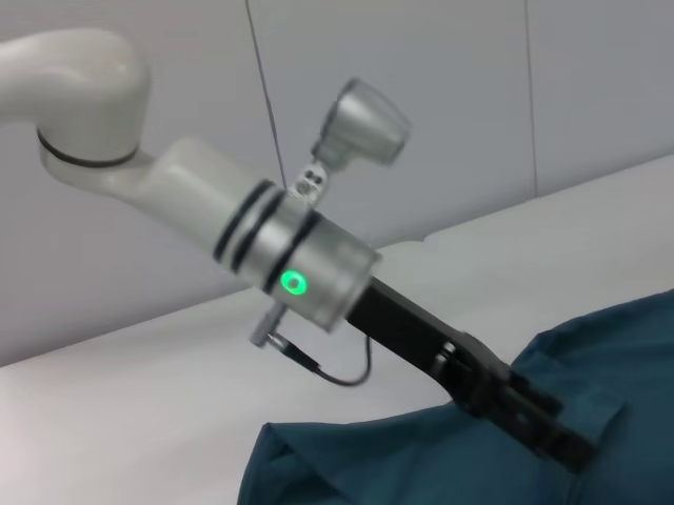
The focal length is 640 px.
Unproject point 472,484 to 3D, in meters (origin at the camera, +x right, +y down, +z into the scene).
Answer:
(0.087, 0.156, 0.434)

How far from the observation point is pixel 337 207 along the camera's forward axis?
2.786 ft

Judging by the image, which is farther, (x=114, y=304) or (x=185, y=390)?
(x=114, y=304)

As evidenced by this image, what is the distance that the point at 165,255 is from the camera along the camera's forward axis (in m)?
0.791

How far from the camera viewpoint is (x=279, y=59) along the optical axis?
747 millimetres

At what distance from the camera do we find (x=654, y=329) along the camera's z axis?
56.7 centimetres

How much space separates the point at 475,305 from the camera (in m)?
0.673

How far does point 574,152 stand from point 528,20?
0.212 metres

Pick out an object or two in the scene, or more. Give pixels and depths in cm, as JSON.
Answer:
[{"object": "cloth", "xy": [422, 464], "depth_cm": 46.0}]

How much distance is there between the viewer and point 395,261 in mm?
823

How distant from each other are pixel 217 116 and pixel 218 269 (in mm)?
198

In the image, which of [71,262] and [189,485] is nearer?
[189,485]

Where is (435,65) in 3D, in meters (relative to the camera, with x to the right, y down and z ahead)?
(0.118, -0.241, 0.820)

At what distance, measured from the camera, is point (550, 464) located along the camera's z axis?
17.12 inches

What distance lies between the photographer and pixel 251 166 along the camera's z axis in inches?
31.03

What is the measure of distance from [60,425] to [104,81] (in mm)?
381

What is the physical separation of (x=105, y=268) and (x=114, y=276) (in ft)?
0.045

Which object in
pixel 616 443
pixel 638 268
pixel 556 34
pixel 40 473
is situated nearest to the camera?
pixel 616 443
